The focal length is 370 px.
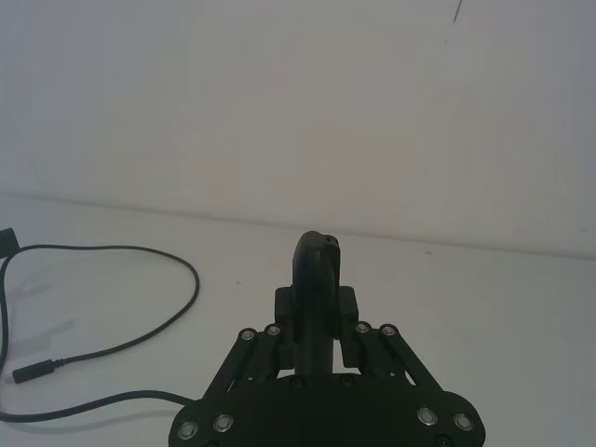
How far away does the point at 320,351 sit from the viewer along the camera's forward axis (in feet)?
0.513

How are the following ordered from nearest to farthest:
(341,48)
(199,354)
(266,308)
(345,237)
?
(199,354) < (266,308) < (341,48) < (345,237)

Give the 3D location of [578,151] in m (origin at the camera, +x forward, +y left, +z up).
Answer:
(0.500, -0.385, 0.100)

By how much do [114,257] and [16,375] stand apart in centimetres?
20.3

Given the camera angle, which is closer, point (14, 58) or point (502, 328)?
point (502, 328)

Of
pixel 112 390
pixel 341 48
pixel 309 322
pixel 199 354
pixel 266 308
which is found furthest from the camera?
pixel 341 48

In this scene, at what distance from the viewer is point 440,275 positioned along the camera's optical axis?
49.3cm

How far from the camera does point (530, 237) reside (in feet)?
1.866

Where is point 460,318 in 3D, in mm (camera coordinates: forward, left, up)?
(409, -181, -106)

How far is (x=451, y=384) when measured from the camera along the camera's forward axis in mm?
329

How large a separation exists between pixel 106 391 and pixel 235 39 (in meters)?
0.457

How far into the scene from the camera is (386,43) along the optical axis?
483mm

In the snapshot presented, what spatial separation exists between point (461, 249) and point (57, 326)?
21.40 inches

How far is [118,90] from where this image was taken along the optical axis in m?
0.574

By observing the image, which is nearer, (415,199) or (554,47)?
(554,47)

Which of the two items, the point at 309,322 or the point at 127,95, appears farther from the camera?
the point at 127,95

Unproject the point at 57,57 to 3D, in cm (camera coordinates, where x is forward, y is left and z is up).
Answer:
(56.5, 37.9, 26.0)

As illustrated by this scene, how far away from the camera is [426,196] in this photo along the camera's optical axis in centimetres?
57.5

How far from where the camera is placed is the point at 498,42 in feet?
1.516

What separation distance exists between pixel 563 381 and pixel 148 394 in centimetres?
38.1

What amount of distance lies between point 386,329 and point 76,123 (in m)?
0.657

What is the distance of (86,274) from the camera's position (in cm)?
46.5

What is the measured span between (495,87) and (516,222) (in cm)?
21.0
